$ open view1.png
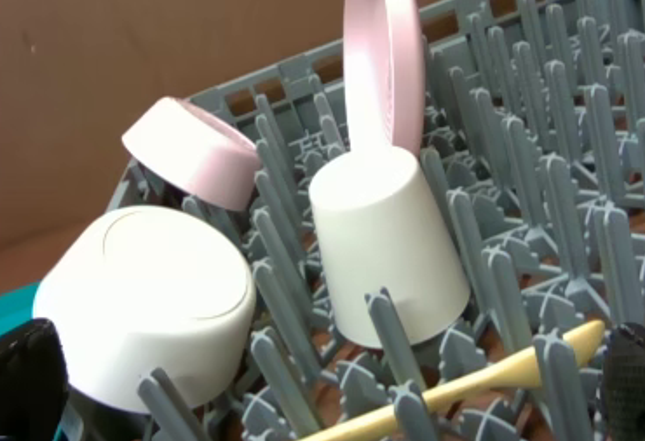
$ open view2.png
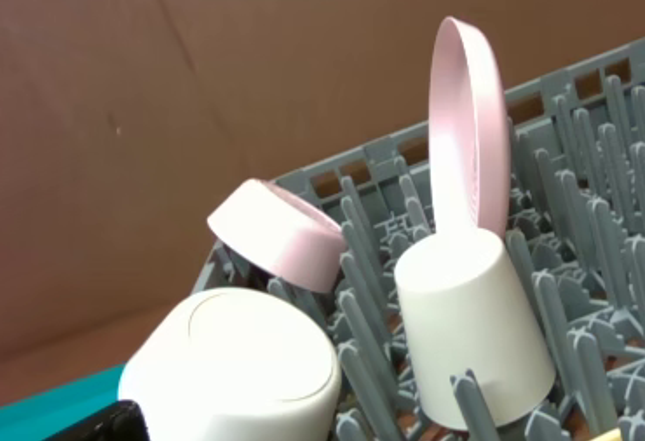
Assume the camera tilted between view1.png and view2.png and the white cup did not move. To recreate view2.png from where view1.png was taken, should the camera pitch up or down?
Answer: up
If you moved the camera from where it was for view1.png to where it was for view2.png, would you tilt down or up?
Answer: up
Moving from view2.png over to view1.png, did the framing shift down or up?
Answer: down
